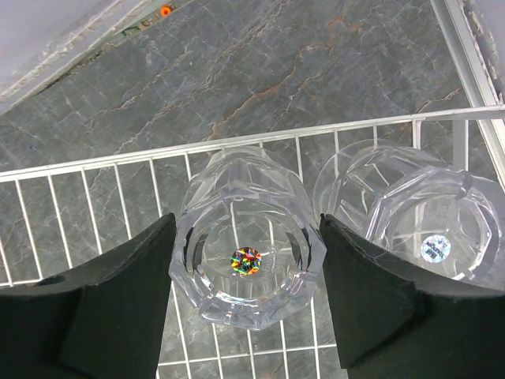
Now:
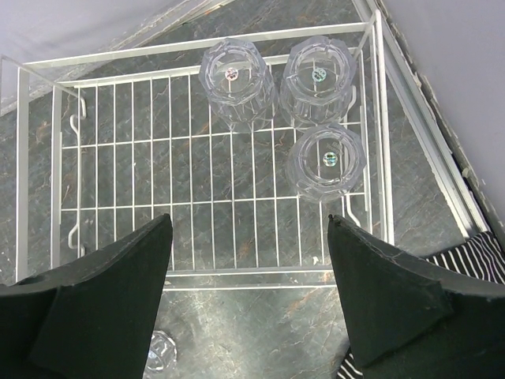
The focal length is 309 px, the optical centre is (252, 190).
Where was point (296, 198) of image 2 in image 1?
hidden
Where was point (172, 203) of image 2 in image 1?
hidden
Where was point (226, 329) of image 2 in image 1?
out of view
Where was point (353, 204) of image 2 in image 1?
hidden
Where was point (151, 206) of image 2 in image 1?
hidden
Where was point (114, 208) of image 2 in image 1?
hidden
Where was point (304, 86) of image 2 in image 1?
hidden
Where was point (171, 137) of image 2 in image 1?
hidden
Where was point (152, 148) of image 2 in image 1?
hidden
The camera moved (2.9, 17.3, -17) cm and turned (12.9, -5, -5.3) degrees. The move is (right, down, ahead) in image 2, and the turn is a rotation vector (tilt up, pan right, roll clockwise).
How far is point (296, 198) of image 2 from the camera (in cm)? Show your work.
Match in image 1: hidden, so can't triangulate
Depth ≈ 41.6 cm
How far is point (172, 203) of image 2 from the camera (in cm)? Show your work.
Match in image 1: hidden, so can't triangulate
Depth ≈ 43.7 cm
